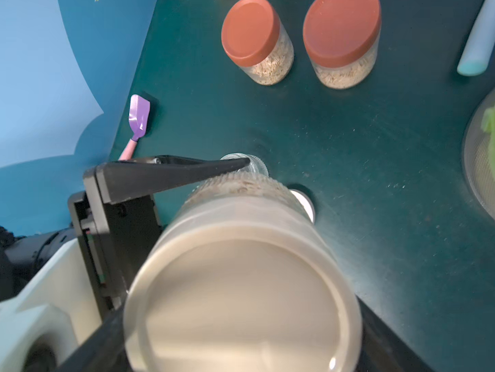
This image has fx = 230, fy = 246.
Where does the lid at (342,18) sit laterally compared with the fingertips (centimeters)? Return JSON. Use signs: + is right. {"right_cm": 11.6}
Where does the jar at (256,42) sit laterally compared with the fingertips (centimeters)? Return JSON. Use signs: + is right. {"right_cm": 2.5}
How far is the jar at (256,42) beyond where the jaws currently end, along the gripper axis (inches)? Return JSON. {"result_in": 11.2}
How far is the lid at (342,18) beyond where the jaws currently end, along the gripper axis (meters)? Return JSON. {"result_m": 0.238}
